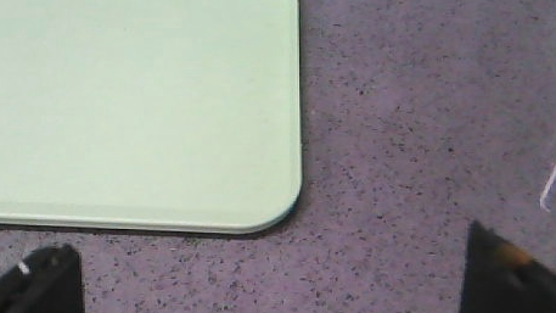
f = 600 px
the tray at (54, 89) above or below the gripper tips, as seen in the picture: above
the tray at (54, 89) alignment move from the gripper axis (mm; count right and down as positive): -137, 47
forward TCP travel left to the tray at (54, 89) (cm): 27.4
